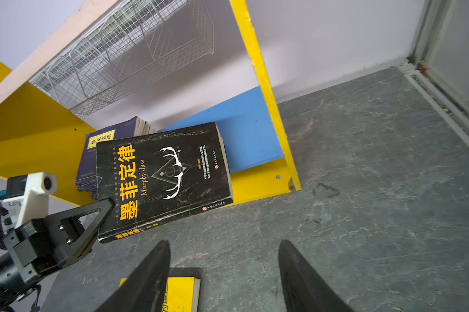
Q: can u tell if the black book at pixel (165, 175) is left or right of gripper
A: Left
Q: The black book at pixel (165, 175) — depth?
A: 0.296 m
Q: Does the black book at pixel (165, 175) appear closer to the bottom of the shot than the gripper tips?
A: No
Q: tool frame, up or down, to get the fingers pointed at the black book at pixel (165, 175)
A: Down
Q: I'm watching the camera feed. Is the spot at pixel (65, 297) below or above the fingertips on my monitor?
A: Below
